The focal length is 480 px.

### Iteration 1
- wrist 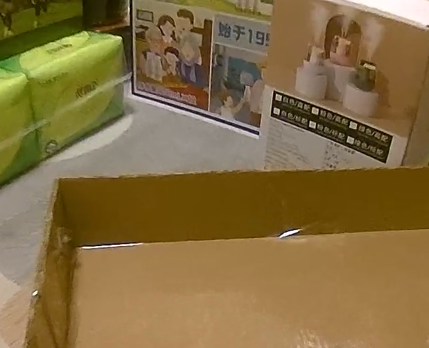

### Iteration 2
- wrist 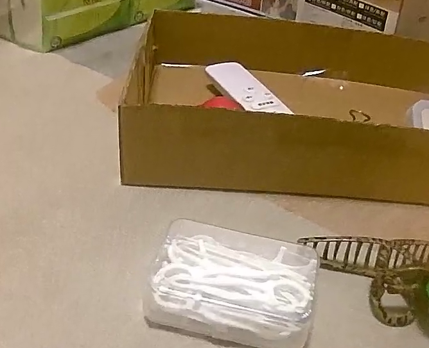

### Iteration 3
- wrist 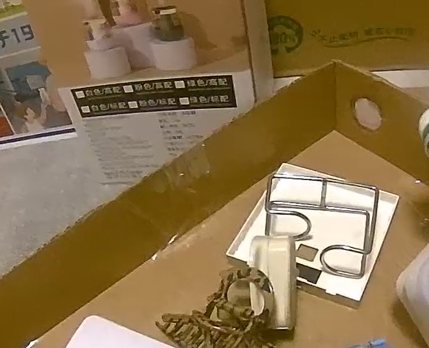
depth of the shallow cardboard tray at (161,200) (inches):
11.1
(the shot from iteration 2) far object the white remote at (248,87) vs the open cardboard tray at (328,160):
white remote
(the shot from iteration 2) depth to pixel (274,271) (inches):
9.4
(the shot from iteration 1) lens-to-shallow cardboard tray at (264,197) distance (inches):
13.5
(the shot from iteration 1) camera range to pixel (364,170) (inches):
13.5
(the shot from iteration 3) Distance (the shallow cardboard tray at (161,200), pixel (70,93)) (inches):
3.9
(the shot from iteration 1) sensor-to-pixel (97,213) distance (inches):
12.9
